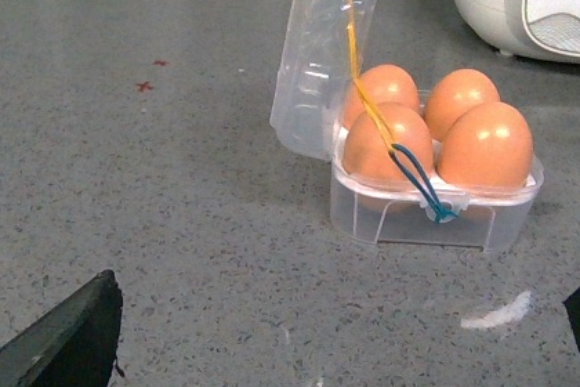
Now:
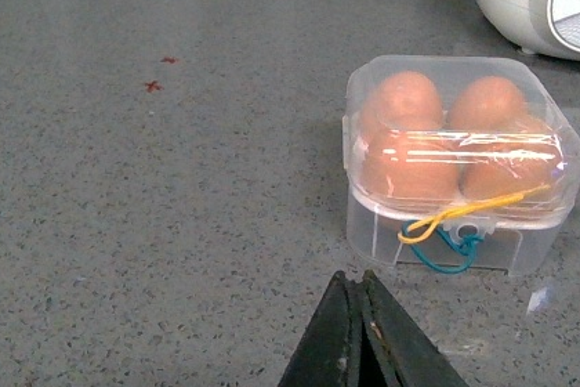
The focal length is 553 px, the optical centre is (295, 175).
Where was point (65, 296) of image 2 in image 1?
[61, 274]
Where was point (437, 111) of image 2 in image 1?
[414, 100]
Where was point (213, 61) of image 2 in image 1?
[203, 64]
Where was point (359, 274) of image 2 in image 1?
[342, 252]
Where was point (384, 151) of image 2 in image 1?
[363, 134]
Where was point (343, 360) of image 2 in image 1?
on the gripper
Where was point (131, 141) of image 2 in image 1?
[124, 136]
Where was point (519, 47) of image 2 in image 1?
[498, 49]
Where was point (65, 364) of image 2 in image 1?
hidden
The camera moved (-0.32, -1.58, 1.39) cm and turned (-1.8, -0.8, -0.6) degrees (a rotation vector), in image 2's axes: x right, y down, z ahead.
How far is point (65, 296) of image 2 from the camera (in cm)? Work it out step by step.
Same point in image 1: (61, 274)
Lens distortion: small
With the camera's turn undone = (61, 274) rotated by (1.8, 0.8, 0.6) degrees = (70, 253)
Disparity in y = 253 - 296 = -43 px
Pixels from centre = 253 - 175 = 78 px
Depth = (focal length * move down - pixels from centre * move ahead) / disparity = (553 * (-1.58) - 78 * 1.39) / (-43) = (-873.74 - 108.42) / (-43) = -982.16 / (-43) = 22.8 cm
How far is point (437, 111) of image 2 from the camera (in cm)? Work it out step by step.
Same point in image 1: (414, 100)
Lens distortion: small
With the camera's turn undone = (414, 100) rotated by (1.8, 0.8, 0.6) degrees = (424, 83)
Disparity in y = 83 - 111 = -28 px
Pixels from centre = 83 - 175 = -92 px
Depth = (focal length * move down - pixels from centre * move ahead) / disparity = (553 * (-1.58) - (-92) * 1.39) / (-28) = (-873.74 - (-127.88)) / (-28) = -745.86 / (-28) = 26.6 cm
